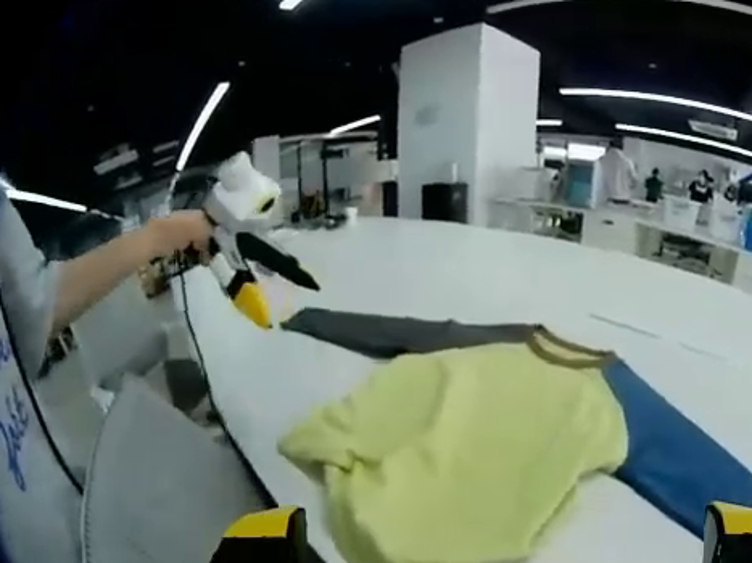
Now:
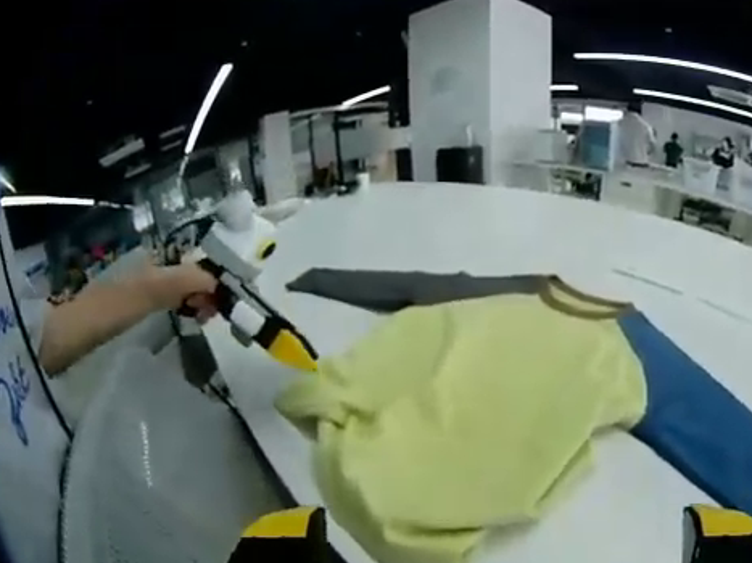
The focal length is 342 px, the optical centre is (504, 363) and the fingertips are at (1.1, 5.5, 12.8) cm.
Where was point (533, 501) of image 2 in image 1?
[527, 540]
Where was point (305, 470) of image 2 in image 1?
[315, 513]
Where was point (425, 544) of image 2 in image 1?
out of view
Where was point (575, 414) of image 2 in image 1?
[562, 460]
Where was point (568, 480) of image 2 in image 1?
[558, 521]
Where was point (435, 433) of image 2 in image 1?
[435, 479]
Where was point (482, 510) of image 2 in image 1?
[480, 549]
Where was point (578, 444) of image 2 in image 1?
[566, 488]
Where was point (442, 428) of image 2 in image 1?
[440, 474]
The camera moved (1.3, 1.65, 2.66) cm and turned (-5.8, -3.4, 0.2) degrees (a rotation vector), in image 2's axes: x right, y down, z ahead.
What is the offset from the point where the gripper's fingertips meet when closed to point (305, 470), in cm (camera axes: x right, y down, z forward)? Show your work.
In image 1: (315, 513)
Lens distortion: too large to triangulate
Depth: about 24.1 cm
Right of the camera: about -16.7 cm
Down from the camera: about 9.0 cm
From the fingertips = (right, down, depth) - fingertips = (-16.7, 9.0, 24.1) - (1.1, 5.5, 12.8) = (-17.8, 3.5, 11.3) cm
Between the fingers? no
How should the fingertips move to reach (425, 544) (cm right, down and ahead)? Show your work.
In image 1: out of view, so can't triangulate
Depth: about 18.2 cm
Right of the camera: about -4.8 cm
Down from the camera: about 11.0 cm
From the fingertips = (right, down, depth) - fingertips = (-4.8, 11.0, 18.2) - (1.1, 5.5, 12.8) = (-5.9, 5.5, 5.4) cm
Between the fingers? no
